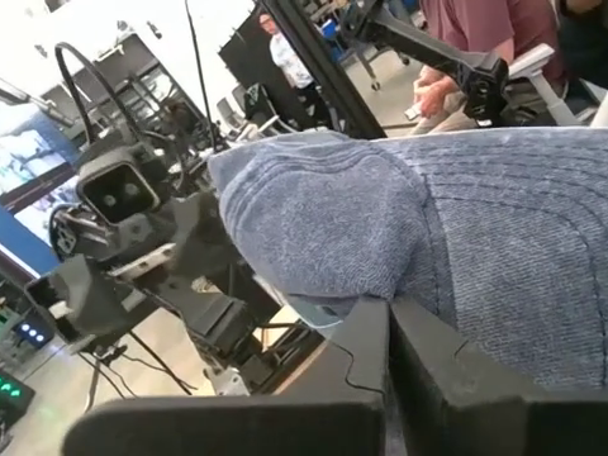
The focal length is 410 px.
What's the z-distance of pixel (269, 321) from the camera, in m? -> approximately 0.793 m
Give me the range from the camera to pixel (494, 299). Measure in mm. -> approximately 112 mm
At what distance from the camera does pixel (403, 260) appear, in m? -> approximately 0.111 m
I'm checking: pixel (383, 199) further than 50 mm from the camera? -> yes
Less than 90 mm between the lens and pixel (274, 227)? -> no
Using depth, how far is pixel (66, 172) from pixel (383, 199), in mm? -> approximately 1267 mm
